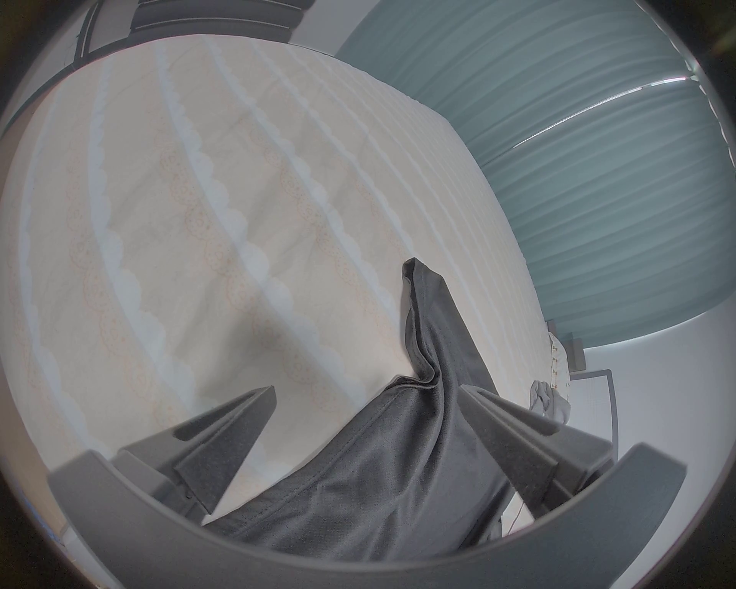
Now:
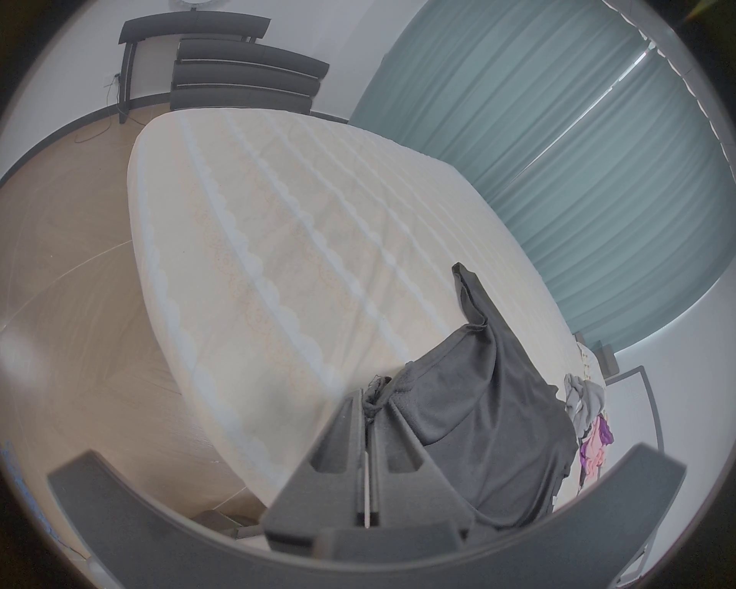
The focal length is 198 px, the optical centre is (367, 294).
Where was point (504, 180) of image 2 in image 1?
[502, 144]
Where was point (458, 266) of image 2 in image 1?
[412, 264]
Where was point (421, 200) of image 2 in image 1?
[379, 147]
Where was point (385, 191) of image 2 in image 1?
[306, 129]
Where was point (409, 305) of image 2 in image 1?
[281, 371]
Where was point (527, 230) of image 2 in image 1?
[517, 204]
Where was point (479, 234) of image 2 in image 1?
[462, 205]
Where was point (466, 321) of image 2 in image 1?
[408, 366]
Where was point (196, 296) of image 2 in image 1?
out of view
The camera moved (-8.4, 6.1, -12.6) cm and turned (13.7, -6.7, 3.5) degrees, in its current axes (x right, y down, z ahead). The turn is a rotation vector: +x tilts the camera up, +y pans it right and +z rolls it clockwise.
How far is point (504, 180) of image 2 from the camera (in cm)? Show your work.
Match in image 1: (502, 144)
Lens distortion: too large to triangulate
Depth ≈ 116.6 cm
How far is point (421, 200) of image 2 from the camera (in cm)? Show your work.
Match in image 1: (379, 147)
Lens distortion: too large to triangulate
Depth ≈ 40.9 cm
